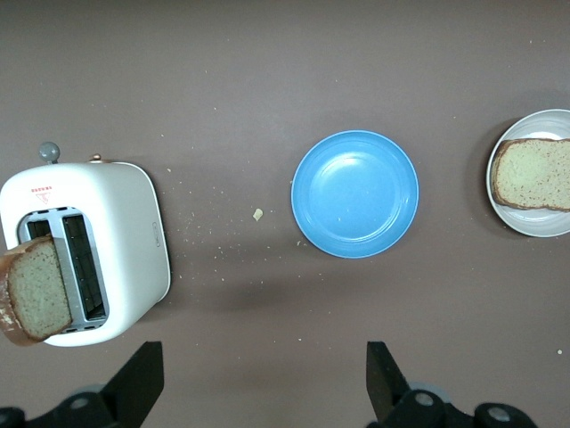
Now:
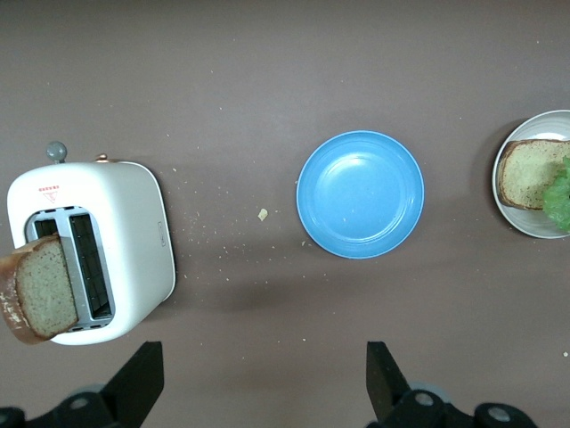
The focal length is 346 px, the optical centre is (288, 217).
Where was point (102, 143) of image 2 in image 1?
[96, 143]
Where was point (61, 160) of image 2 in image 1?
[54, 161]
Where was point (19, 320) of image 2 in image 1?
[11, 322]
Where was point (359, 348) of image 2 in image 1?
[356, 348]
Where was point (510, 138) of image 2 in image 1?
[504, 137]
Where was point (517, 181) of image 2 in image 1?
[511, 180]
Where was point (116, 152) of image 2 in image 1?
[110, 152]
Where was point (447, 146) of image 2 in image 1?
[441, 145]
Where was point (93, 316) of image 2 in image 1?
[87, 318]
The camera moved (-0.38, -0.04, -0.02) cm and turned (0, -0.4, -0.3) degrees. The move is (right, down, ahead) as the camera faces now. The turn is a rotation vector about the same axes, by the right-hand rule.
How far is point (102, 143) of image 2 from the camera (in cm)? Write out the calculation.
Match in image 1: (96, 143)
Lens distortion: small
Corrected for the turn = (96, 143) rotated by (0, 0.4, 0.3) degrees = (100, 142)
Disparity in x = 100 − 102 = -2 px, too small to triangulate
Estimated depth ≈ 54.4 cm
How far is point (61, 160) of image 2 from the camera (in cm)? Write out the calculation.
Match in image 1: (54, 161)
Lens distortion: small
Corrected for the turn = (54, 161) rotated by (0, 0.4, 0.3) degrees = (58, 160)
Disparity in x = 58 − 61 = -3 px, too small to triangulate
Estimated depth ≈ 41.2 cm
